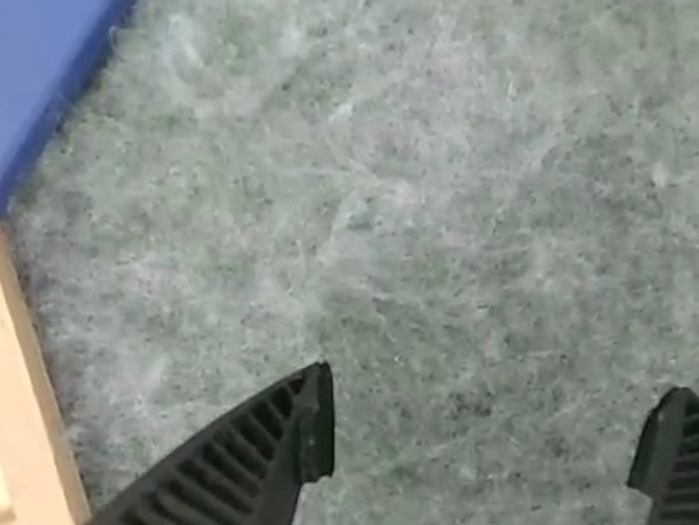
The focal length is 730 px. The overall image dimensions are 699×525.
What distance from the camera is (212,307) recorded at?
0.503ft

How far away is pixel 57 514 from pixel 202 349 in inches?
1.60

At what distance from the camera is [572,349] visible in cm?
15.7

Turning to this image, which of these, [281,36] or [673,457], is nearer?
[673,457]

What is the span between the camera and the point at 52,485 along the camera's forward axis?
14.1cm

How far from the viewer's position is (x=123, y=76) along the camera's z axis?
0.516 feet

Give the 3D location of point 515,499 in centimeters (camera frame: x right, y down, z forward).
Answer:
(3.5, 5.0, 15.3)

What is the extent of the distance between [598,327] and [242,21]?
10.1cm

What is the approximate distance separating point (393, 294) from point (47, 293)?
0.071 metres

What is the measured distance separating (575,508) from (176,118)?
11.8 centimetres

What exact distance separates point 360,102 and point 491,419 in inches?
2.88

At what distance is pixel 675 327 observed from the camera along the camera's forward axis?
0.158 meters

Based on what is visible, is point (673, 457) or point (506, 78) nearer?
point (673, 457)

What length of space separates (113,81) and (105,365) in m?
0.060

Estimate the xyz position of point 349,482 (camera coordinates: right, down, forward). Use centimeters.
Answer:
(0.0, 4.5, 15.2)

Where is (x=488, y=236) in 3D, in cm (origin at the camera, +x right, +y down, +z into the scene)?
(3.0, -0.6, 15.8)

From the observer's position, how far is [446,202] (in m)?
0.158

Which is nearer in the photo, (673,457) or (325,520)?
(673,457)

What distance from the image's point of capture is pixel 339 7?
161mm

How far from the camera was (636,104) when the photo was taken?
162 mm

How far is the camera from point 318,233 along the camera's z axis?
156 mm
